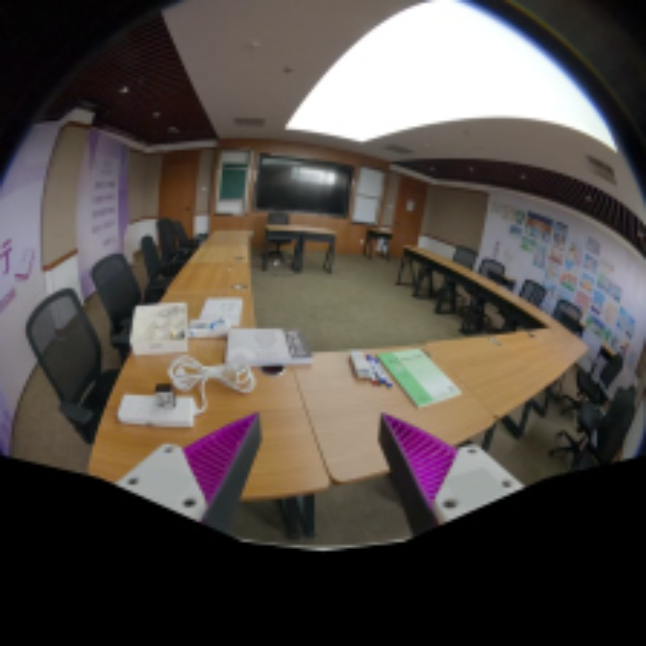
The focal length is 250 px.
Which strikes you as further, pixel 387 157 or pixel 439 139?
pixel 387 157

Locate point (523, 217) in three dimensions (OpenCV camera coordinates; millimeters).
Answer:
(4153, -2166, 3592)

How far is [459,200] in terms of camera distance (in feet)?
17.52

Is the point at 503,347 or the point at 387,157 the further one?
the point at 387,157

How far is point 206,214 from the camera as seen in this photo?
4.97 metres

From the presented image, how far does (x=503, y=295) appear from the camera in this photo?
2.37m

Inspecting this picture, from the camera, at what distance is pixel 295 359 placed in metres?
0.80

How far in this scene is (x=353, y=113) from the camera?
7.939 feet

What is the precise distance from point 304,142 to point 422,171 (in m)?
3.19

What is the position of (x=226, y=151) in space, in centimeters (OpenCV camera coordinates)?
(-215.6, -379.0, 433.1)

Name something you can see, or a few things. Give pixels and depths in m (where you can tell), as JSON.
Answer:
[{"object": "white power strip", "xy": [160, 410], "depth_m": 0.495}, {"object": "coiled cable", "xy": [200, 373]}, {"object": "white box", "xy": [160, 327], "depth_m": 0.745}, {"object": "screen", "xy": [304, 186], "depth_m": 5.262}, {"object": "wooden table", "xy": [318, 405], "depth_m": 0.660}, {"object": "green booklet", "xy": [425, 376], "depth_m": 0.818}]

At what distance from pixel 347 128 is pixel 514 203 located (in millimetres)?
3796

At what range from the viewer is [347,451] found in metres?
0.53

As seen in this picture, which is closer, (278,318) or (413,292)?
(278,318)

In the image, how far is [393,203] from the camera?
620.6cm

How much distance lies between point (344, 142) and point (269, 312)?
13.438ft

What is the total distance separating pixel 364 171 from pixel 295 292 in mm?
4224

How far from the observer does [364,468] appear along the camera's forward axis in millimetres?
491
